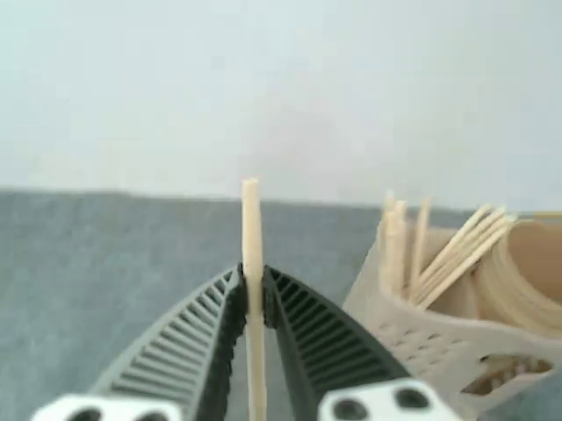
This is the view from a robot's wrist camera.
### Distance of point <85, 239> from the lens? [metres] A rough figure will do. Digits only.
0.43

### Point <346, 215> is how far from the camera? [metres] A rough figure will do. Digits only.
0.52

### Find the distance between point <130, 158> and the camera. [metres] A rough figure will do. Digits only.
0.44

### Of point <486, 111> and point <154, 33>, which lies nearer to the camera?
point <154, 33>

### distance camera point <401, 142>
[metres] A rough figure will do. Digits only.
0.48

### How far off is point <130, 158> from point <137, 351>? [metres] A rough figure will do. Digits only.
0.39

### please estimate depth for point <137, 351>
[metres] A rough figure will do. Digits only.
0.09

